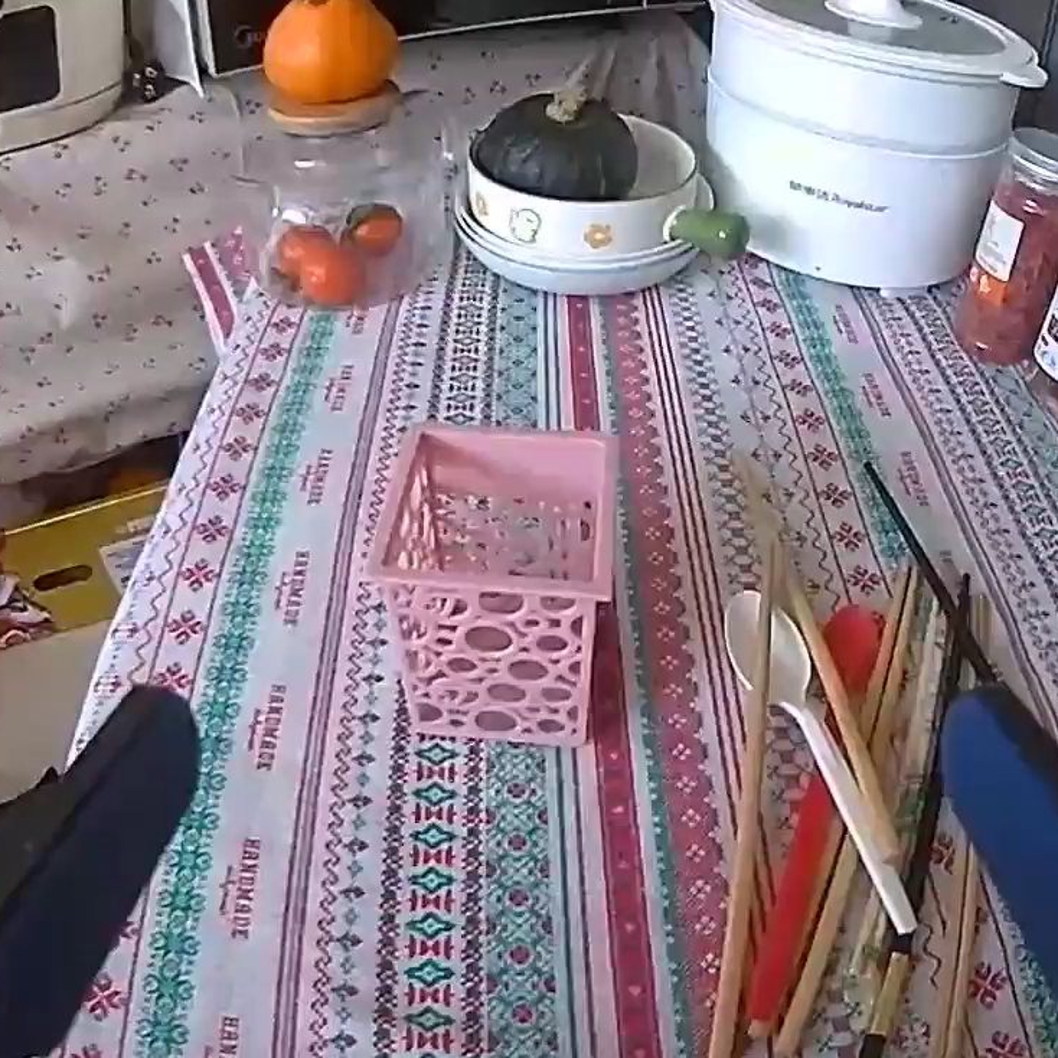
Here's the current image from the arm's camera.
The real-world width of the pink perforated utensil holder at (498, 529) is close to 73 millimeters.
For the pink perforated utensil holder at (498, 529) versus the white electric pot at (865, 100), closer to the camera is the pink perforated utensil holder.
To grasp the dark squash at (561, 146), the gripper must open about 101 millimeters.
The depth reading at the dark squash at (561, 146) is 519 millimeters.
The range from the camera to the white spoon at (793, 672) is 349 millimeters.
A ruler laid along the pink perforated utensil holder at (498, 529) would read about 117 millimeters.
